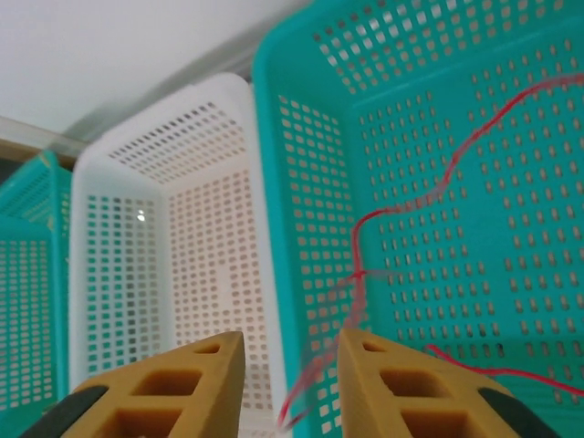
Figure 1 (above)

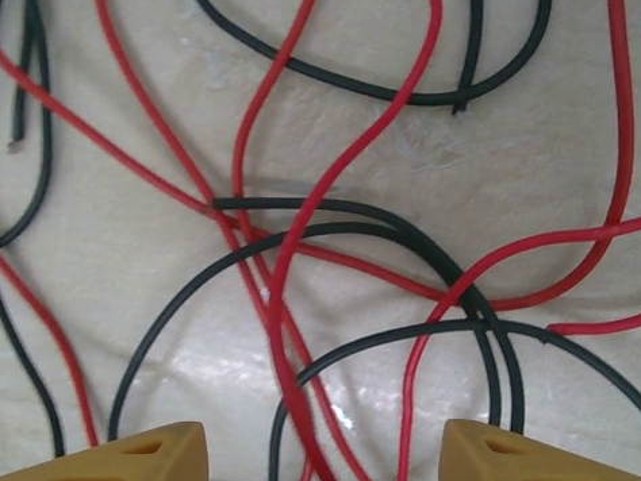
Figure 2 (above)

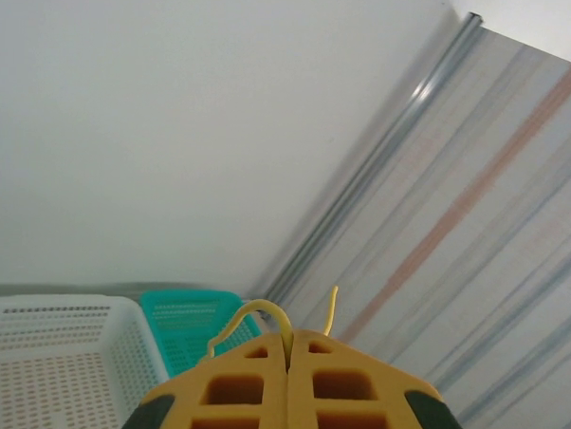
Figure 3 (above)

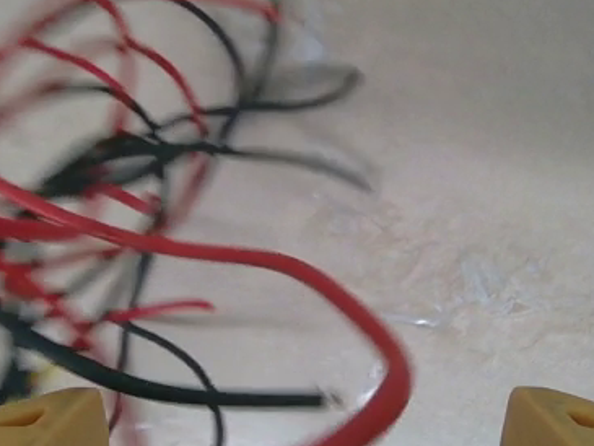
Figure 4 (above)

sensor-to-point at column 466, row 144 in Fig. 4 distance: 22.4 centimeters
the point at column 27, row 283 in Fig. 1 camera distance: 57.9 centimeters
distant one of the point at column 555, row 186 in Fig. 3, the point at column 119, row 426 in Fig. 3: The point at column 555, row 186 in Fig. 3
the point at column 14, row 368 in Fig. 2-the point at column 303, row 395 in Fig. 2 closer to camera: The point at column 303, row 395 in Fig. 2
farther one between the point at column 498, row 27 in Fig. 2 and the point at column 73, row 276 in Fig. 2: The point at column 73, row 276 in Fig. 2
